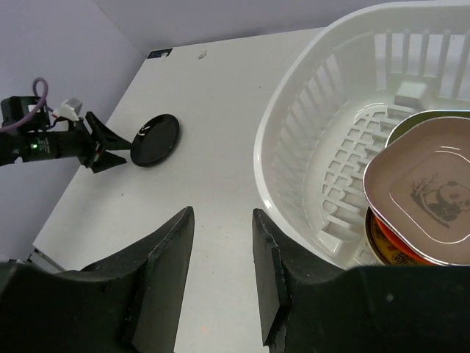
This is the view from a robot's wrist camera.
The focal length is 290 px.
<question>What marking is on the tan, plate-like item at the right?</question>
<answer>It has a dark picture that looks like a panda.</answer>
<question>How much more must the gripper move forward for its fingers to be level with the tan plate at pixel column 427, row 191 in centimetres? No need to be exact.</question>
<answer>~11 centimeters</answer>
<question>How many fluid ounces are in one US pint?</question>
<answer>16 fluid ounces</answer>
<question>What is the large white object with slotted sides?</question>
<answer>A plastic basket</answer>
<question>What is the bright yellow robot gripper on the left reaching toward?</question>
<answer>The gripper on the left is black, not bright yellow, and it is at a dark round object on the table.</answer>
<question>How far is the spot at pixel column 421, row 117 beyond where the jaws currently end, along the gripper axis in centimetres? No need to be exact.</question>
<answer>~20 centimeters</answer>
